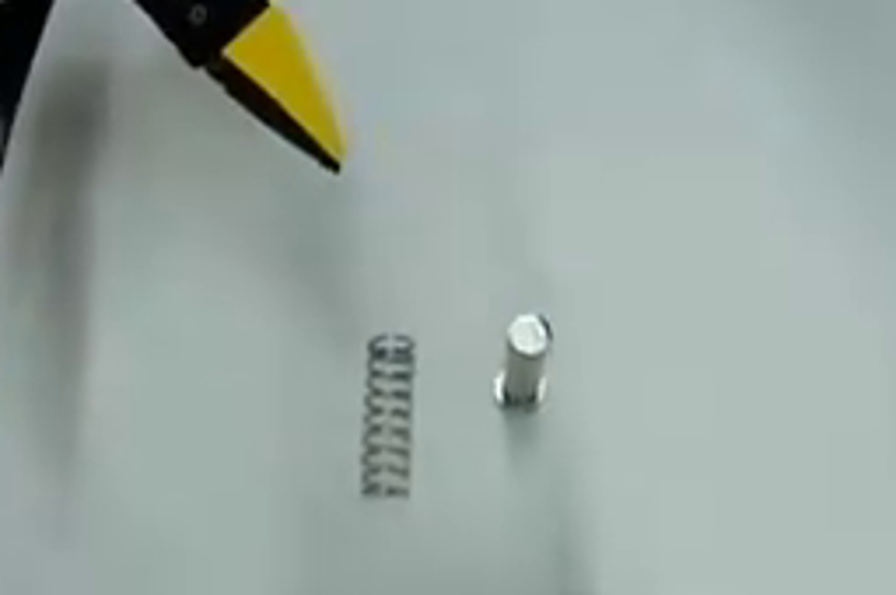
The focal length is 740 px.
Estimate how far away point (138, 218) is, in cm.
25.6
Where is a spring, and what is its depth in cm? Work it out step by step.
Location: (390, 386)
Opposite edges: (385, 494), (391, 333)
Size in pixels = sqrt((391 - 385)^2 + (494 - 333)^2) = 161 px
Real size ≈ 5.4 cm
Distance = focal length * real size / size in pixels = 740 * 5.4 / 161 = 24.8 cm
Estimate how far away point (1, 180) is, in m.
0.26
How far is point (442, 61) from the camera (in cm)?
28.6
